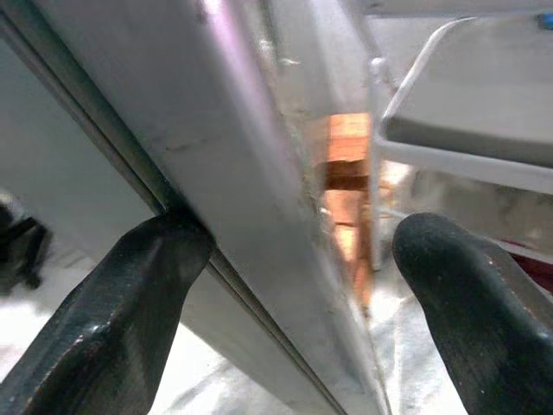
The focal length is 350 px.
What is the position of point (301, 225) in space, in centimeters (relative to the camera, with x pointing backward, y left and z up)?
(-9.3, -0.6, -0.5)

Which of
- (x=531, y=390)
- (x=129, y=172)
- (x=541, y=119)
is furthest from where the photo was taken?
(x=541, y=119)

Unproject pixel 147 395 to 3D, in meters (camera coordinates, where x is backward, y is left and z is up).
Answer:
(-0.069, 0.026, -0.037)

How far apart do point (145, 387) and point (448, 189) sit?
976mm

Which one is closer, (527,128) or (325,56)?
(527,128)

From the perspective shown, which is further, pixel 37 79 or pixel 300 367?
pixel 300 367

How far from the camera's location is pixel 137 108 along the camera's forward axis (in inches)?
2.62

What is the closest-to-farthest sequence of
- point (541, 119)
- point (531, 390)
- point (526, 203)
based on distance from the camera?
1. point (531, 390)
2. point (541, 119)
3. point (526, 203)

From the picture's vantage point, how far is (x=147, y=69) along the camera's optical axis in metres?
0.06

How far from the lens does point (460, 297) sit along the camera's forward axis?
0.237ft

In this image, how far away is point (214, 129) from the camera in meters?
0.07

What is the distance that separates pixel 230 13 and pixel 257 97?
0.01 metres

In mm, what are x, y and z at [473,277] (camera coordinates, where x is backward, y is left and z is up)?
(-68, -38, -14)

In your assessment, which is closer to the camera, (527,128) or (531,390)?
(531,390)

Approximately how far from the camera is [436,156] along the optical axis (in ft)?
1.74

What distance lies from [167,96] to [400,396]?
810mm

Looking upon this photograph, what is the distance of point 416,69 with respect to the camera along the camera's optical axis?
653 millimetres

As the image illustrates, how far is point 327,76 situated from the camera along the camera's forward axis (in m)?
0.90

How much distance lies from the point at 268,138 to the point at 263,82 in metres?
0.01

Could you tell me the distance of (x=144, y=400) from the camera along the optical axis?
68 millimetres

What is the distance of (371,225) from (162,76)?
778mm

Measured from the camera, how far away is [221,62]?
0.204 ft
